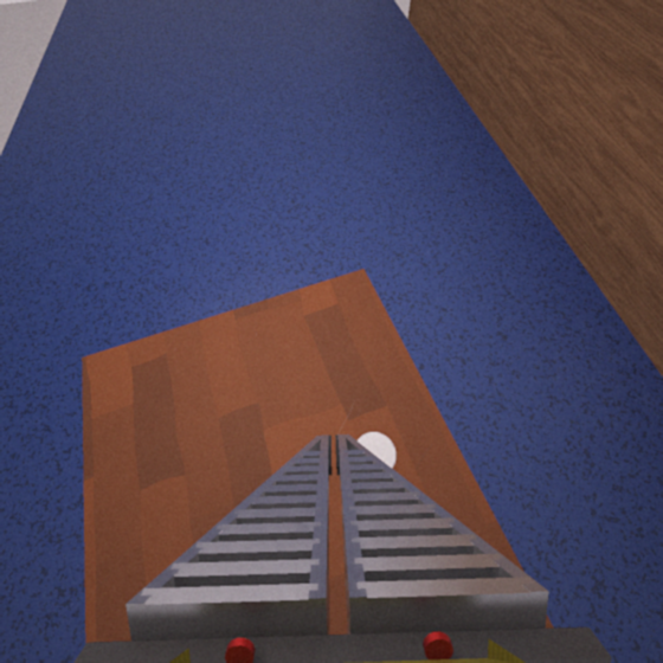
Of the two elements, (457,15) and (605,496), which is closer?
(605,496)

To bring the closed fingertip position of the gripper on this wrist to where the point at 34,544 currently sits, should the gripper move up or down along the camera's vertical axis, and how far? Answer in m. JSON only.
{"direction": "down", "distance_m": 0.125}

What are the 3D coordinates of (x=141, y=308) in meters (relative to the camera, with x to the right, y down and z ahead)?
(-0.216, -0.026, 0.379)

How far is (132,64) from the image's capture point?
0.645 m

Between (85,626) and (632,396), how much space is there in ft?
1.637

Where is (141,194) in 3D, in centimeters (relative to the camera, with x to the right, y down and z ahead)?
(-26.7, -19.2, 46.9)

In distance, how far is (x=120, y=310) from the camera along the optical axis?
378 millimetres

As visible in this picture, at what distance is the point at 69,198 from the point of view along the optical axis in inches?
18.49

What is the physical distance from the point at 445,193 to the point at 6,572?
0.591m

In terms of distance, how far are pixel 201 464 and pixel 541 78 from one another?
0.879m

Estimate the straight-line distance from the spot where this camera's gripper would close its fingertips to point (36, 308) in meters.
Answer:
0.418

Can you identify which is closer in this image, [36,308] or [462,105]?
[36,308]

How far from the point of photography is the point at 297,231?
0.428 metres

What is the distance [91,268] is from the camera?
1.341ft

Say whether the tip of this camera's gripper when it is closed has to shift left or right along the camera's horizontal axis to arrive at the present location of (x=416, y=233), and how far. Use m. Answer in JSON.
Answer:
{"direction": "right", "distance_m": 0.106}

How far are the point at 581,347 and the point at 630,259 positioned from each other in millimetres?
335

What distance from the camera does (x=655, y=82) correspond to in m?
0.464

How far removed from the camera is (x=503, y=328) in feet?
1.164

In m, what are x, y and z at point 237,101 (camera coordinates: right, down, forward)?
(-0.162, -0.397, 0.575)

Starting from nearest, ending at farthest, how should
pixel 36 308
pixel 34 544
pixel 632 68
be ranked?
1. pixel 34 544
2. pixel 36 308
3. pixel 632 68

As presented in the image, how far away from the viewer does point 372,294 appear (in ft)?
1.244

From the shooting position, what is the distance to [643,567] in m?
0.255

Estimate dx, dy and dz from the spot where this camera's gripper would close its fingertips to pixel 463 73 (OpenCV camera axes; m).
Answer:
(0.353, -0.739, 0.744)

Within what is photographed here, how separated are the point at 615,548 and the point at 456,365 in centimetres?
18.3

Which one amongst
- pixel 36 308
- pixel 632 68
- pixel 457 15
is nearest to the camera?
pixel 36 308

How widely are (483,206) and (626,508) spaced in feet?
1.163
